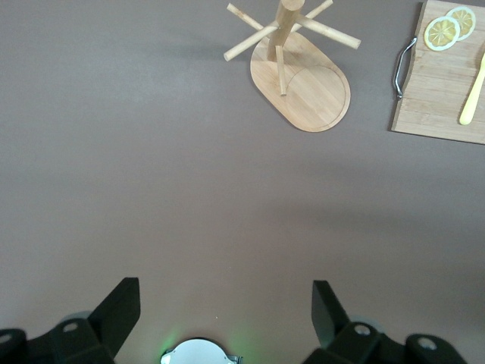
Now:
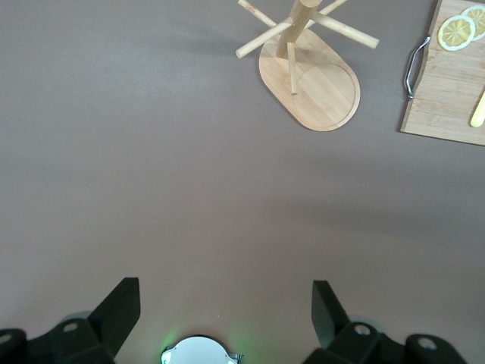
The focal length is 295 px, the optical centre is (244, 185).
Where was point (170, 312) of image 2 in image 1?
[168, 315]
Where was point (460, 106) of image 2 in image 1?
[448, 104]
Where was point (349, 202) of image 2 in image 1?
[343, 202]
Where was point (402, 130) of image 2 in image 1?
[393, 129]
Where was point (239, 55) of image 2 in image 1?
[227, 58]
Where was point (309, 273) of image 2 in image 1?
[309, 274]
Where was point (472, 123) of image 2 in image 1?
[461, 120]
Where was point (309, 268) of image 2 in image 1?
[305, 267]
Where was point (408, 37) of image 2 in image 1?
[395, 38]
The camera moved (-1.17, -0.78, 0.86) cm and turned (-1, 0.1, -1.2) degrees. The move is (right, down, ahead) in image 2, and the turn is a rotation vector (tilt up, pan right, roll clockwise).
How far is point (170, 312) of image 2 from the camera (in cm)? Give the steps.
In image 1: (168, 315)
Lens distortion: small
Without the rotation = (168, 315) rotated by (1, -0.1, 1.2) degrees = (165, 307)
Shift in x = 165 − 170 = -5 px, too small to triangulate
Depth by eye ≈ 70.5 cm
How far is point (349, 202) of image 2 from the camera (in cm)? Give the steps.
In image 1: (343, 202)
Lens distortion: small
Without the rotation = (343, 202) rotated by (1, -0.1, 1.2) degrees = (342, 199)
Shift in x = 342 − 349 = -7 px, too small to triangulate
Depth by eye ≈ 63.0 cm
